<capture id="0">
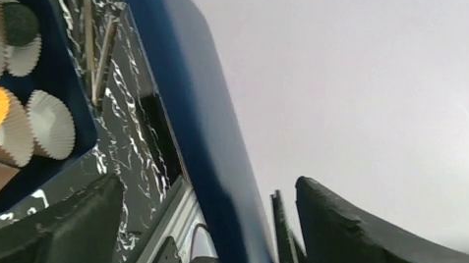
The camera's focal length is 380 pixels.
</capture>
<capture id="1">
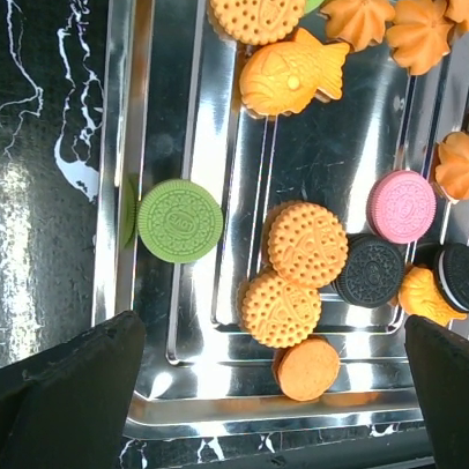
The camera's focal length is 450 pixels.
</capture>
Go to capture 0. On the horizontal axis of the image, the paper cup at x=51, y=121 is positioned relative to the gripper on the left.
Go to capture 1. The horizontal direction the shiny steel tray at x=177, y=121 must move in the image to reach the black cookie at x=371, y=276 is right.
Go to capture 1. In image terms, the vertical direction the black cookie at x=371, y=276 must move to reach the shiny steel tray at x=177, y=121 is up.
